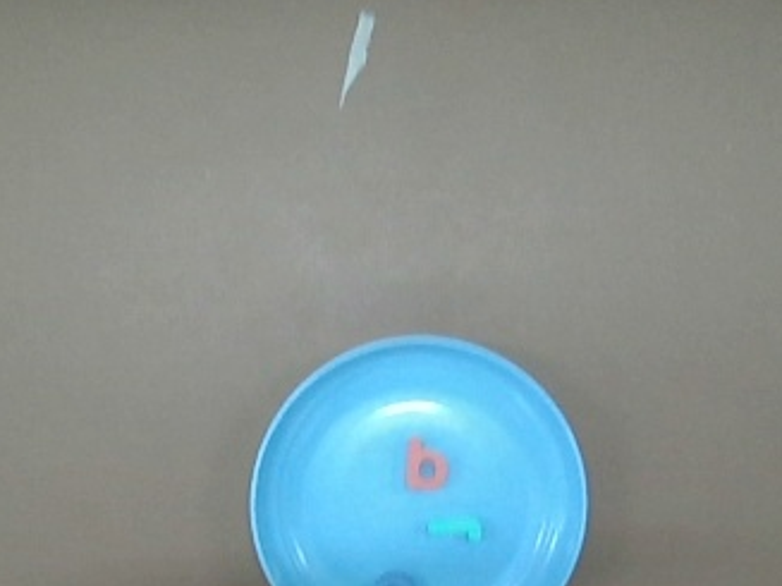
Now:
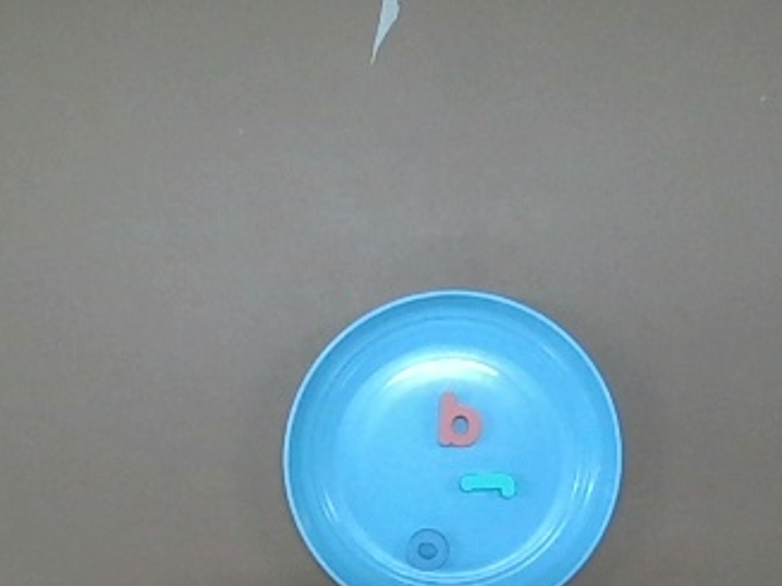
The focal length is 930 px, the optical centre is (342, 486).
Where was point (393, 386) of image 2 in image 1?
[360, 429]
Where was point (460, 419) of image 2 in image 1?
[427, 464]
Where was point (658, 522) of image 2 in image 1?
[624, 565]
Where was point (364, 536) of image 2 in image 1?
[331, 580]
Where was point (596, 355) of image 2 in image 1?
[563, 400]
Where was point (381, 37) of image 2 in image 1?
[349, 81]
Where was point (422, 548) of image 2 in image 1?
out of view
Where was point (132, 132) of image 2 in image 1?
[98, 173]
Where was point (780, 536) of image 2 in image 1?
[744, 580]
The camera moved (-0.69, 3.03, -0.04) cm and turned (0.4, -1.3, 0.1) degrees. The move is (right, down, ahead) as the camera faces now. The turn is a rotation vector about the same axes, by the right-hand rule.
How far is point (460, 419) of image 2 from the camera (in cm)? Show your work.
Match in image 1: (427, 464)
Lens distortion: small
Corrected for the turn = (427, 464) rotated by (-0.4, 1.3, -0.1) degrees = (448, 470)
Disparity in y = 470 - 419 = 51 px
Pixels from centre = 470 - 486 = -16 px
Depth = (focal length * move down - pixels from centre * move ahead) / disparity = (930 * 3.03 - (-16) * (-0.04)) / 51 = (2817.9 - 0.64) / 51 = 2817.26 / 51 = 55.2 cm
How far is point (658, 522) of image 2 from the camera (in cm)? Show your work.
Match in image 1: (624, 565)
Lens distortion: small
Corrected for the turn = (624, 565) rotated by (-0.4, 1.3, -0.1) degrees = (648, 572)
Disparity in y = 572 - 522 = 50 px
Pixels from centre = 572 - 486 = 86 px
Depth = (focal length * move down - pixels from centre * move ahead) / disparity = (930 * 3.03 - 86 * (-0.04)) / 50 = (2817.9 - (-3.44)) / 50 = 2821.34 / 50 = 56.4 cm
